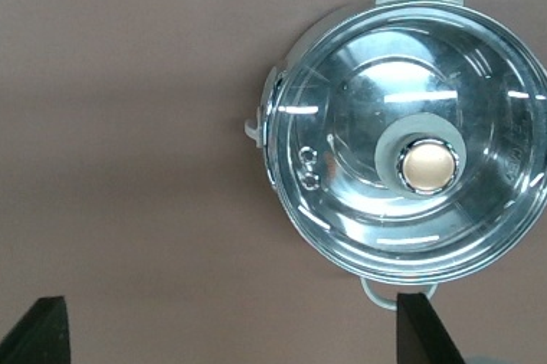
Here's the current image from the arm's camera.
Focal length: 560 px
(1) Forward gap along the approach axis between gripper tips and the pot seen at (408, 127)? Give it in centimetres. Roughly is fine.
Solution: 26 cm.
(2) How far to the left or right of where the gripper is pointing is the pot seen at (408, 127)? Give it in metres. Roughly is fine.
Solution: 0.12 m right.
